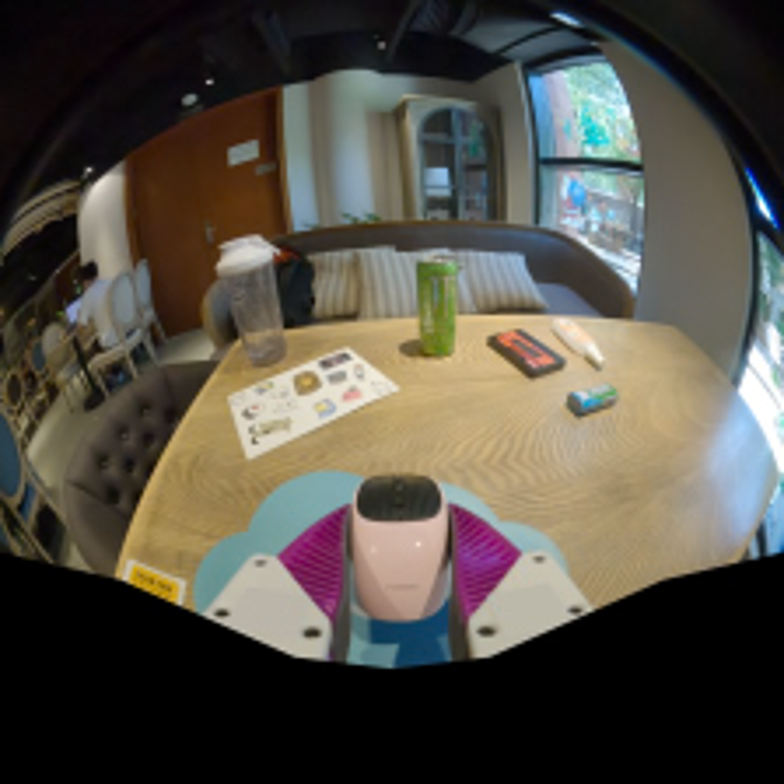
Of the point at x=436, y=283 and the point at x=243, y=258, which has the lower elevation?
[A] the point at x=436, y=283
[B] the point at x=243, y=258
[A] the point at x=436, y=283

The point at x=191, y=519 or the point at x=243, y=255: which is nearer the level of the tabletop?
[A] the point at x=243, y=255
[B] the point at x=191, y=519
[B] the point at x=191, y=519

